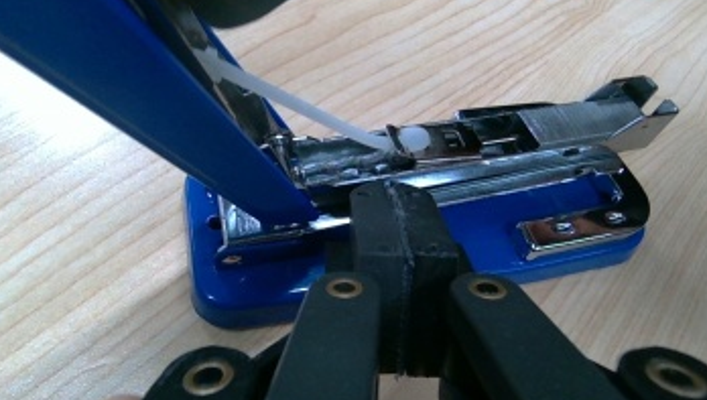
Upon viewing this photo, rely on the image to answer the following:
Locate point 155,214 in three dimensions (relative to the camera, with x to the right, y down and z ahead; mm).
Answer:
(-56, 4, 124)

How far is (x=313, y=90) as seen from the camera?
6.48 inches

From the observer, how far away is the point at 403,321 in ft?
0.21

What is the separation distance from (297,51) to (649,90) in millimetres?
120

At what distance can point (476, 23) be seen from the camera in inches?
8.16

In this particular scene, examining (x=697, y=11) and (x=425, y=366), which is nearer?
(x=425, y=366)

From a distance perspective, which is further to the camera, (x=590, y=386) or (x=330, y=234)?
(x=330, y=234)

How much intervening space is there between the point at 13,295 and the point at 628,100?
169 millimetres

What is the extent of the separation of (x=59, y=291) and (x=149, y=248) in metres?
0.02

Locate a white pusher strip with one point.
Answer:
[299, 108]

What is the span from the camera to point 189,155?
7.3cm

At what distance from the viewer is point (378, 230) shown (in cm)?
7.0

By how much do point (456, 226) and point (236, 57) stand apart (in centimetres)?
10.8

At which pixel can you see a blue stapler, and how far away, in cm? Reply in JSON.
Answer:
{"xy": [523, 242], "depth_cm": 11.9}

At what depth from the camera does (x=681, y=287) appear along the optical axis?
13.5cm

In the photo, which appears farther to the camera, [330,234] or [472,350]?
[330,234]

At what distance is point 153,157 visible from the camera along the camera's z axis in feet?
0.45

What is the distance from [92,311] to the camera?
0.10m

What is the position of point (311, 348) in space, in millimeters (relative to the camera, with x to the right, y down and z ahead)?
(-4, 14, 43)
